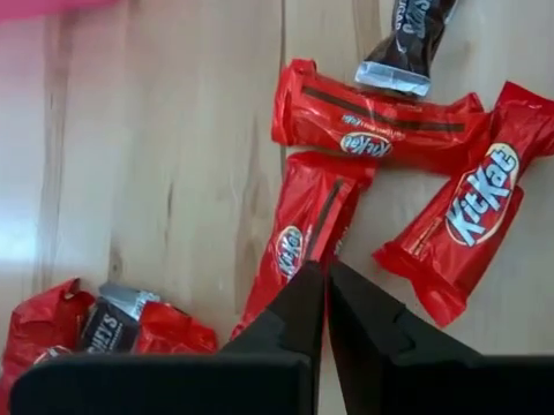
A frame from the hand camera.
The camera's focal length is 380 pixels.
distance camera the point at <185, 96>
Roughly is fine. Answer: 0.18 meters.
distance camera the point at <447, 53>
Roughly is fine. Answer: 0.15 meters.
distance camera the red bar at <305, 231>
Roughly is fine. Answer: 0.14 meters.
